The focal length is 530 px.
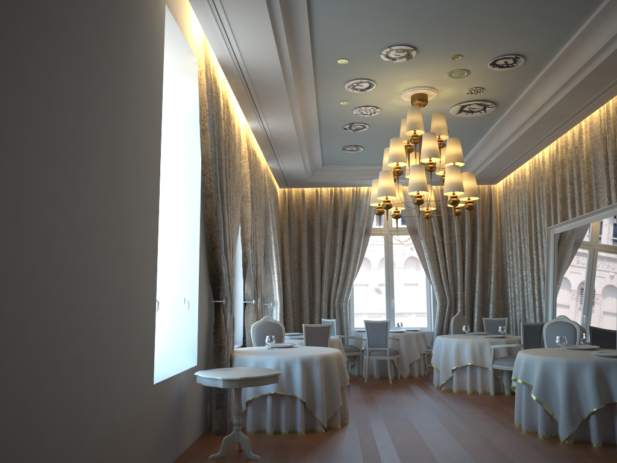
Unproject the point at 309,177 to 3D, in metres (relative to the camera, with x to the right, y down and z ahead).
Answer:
(0.02, -1.17, 11.59)

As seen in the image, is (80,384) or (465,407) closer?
(80,384)

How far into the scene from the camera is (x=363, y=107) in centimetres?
797

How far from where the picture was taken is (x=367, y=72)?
680cm

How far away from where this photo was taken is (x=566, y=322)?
711 centimetres

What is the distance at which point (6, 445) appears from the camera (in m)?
2.38

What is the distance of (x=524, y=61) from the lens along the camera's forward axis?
257 inches

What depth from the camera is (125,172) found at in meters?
3.79

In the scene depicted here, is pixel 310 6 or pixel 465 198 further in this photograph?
pixel 465 198

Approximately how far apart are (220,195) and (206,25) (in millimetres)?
1894

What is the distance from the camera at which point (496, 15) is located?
5.48m

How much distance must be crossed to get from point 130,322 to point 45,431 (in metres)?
1.19

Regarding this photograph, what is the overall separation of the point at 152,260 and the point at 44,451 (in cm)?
184

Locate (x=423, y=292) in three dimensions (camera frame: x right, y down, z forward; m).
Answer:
(4.04, 2.14, 18.70)

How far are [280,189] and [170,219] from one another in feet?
22.3

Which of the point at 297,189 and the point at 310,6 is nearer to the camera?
the point at 310,6

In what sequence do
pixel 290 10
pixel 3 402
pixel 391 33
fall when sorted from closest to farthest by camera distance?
1. pixel 3 402
2. pixel 290 10
3. pixel 391 33

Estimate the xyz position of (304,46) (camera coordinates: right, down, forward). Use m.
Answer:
(-0.04, -2.08, 6.01)

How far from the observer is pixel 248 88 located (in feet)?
22.0

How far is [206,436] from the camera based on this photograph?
18.8 feet

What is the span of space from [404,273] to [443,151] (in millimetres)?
11660

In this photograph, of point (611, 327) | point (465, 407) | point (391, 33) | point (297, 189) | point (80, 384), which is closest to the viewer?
point (80, 384)

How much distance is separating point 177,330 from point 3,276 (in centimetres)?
345
